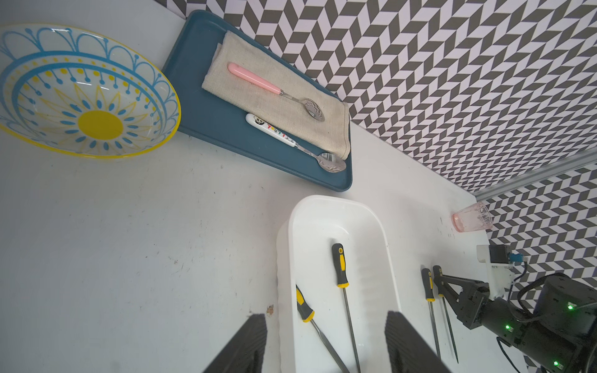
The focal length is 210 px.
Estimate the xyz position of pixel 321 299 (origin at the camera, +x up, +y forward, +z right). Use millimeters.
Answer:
(-143, 305, 17)

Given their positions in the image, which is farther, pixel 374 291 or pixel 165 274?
pixel 374 291

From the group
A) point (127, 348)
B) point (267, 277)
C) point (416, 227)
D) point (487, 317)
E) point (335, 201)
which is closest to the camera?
point (127, 348)

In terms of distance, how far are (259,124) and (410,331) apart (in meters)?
0.32

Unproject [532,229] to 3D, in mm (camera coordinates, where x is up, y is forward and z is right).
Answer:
(-108, 702, 751)

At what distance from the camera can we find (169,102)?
0.22 m

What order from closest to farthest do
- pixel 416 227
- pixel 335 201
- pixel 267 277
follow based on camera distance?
pixel 267 277
pixel 335 201
pixel 416 227

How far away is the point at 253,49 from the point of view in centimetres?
36.0

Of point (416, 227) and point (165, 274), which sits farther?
point (416, 227)

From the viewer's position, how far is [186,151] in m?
0.27

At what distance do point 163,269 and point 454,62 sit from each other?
57.2 cm

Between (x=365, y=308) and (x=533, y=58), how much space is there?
1.789 ft

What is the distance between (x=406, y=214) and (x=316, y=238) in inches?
11.71

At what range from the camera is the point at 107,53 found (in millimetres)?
213

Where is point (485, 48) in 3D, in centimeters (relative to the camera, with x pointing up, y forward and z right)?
(25.6, 38.6, 32.3)

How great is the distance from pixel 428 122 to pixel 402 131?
0.06 m

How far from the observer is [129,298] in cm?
19.5

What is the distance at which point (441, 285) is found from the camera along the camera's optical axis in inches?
17.49

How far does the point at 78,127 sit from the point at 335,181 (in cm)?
34.5

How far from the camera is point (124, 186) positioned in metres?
0.22

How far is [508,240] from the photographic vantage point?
74.9 cm

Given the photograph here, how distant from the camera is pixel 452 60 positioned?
0.41m

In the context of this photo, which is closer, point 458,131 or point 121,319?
point 121,319
